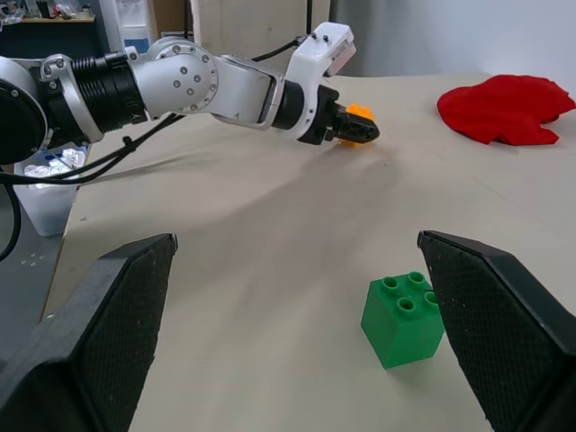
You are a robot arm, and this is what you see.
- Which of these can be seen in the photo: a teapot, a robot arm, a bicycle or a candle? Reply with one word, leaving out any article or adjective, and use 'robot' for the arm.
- Robot
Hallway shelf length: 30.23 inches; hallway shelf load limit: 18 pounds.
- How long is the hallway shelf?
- 30.23 inches
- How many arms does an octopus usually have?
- An octopus usually has eight arms.
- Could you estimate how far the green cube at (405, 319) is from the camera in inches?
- 6.9 inches.
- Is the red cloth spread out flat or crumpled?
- Crumpled in a heap
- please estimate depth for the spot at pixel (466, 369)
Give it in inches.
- 3.1 inches.
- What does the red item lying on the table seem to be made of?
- Soft fabric
